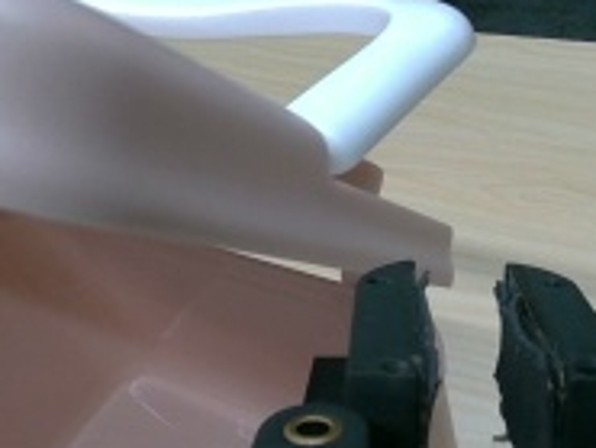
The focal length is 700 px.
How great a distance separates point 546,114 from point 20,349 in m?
0.338

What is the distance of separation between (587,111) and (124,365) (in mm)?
322

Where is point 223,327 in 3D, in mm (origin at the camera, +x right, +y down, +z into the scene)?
(-31, 45, 311)

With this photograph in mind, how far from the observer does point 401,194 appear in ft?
1.426

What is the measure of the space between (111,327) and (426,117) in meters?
0.252

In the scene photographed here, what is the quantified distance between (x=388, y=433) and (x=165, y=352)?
31.0cm

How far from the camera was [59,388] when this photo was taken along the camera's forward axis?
0.353 meters

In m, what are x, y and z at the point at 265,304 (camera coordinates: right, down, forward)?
(-0.011, 0.030, 0.264)

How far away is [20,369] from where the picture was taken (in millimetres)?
334

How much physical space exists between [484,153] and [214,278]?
0.767 feet

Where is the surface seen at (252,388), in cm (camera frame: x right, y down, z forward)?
(-2.1, 7.9, 33.9)

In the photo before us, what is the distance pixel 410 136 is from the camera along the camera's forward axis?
472 mm

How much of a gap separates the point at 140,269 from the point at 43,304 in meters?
0.050

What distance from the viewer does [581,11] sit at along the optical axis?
1625 millimetres

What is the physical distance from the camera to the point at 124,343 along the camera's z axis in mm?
369

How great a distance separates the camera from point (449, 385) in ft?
1.075

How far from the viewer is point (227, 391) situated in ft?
1.148

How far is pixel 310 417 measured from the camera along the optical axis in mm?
69
